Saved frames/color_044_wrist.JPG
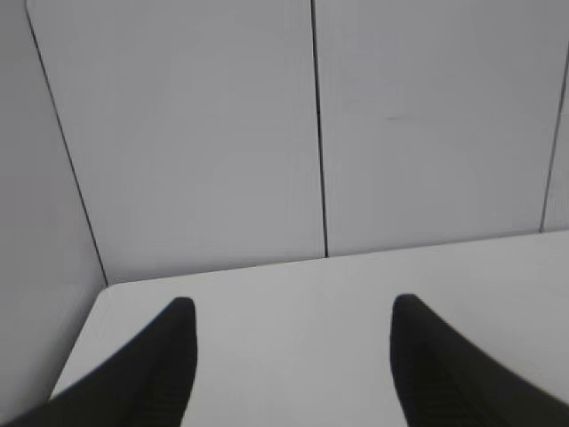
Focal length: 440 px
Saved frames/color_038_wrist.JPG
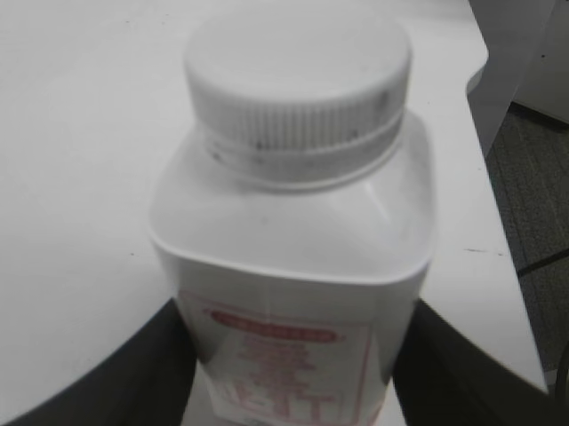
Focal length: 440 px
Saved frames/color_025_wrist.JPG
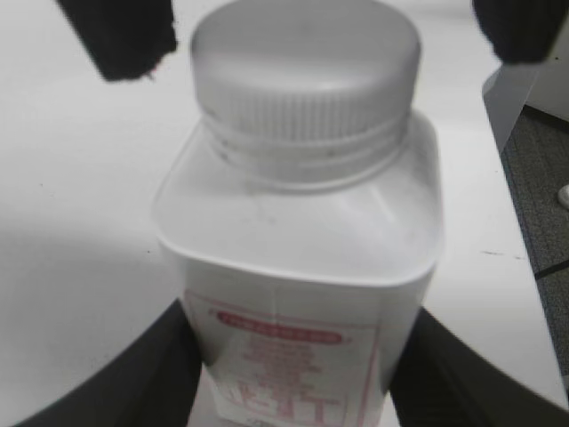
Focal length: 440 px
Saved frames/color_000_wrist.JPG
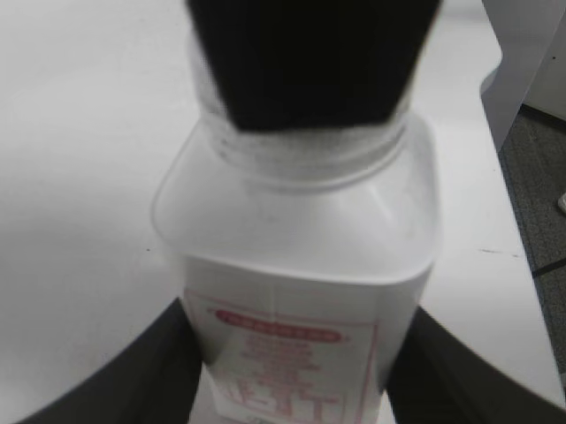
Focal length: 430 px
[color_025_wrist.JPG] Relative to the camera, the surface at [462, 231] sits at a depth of 192 millimetres.
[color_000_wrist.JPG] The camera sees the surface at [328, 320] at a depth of 80 millimetres.
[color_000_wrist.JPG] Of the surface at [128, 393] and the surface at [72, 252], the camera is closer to the surface at [128, 393].
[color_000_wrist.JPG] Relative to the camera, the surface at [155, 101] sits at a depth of 256 millimetres.
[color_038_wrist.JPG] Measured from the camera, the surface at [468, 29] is 318 millimetres away.
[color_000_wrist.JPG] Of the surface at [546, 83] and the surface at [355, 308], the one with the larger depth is the surface at [546, 83].
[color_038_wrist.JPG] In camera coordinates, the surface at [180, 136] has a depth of 236 millimetres.
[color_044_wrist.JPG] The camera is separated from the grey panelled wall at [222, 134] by 599 millimetres.
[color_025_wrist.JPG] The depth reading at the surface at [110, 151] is 226 millimetres.
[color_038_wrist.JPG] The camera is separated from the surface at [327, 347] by 88 millimetres.
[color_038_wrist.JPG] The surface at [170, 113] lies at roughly 249 millimetres from the camera.
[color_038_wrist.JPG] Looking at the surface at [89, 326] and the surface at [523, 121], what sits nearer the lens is the surface at [89, 326].
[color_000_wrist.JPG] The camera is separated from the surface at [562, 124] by 1082 millimetres.
